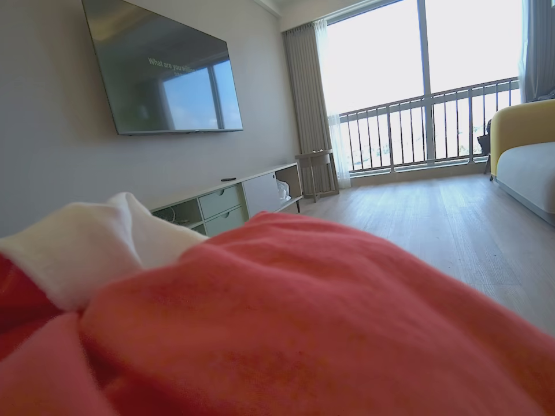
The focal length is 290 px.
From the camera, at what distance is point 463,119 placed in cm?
311.6

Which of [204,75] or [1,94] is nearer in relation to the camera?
[1,94]

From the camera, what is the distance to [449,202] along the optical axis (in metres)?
2.230

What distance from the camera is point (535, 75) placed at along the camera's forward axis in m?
2.596

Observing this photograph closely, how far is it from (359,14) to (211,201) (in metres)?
2.961

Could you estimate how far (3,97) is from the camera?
117.7 centimetres

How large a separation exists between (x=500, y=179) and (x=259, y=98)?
7.474 feet

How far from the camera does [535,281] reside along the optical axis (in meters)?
1.058

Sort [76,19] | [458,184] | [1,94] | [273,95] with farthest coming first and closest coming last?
1. [273,95]
2. [458,184]
3. [76,19]
4. [1,94]

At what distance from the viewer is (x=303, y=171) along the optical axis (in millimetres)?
3465

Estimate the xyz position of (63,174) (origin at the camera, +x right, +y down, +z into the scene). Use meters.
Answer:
(-1.033, -0.160, 1.372)

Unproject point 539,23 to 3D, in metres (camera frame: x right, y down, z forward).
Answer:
(2.396, -1.690, 2.468)

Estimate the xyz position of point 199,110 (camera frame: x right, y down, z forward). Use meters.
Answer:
(-0.565, -0.701, 2.067)

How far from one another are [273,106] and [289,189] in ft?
3.445

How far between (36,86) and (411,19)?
11.326 feet

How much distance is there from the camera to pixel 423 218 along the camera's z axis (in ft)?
6.570

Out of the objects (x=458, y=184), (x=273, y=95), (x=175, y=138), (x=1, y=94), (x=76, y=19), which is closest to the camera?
(x=1, y=94)

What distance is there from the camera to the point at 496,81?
2874 mm

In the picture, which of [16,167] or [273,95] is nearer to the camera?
[16,167]

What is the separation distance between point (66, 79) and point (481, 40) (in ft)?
11.843

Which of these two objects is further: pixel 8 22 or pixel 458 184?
pixel 458 184

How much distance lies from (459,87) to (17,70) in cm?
366.9

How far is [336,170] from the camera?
357.5cm
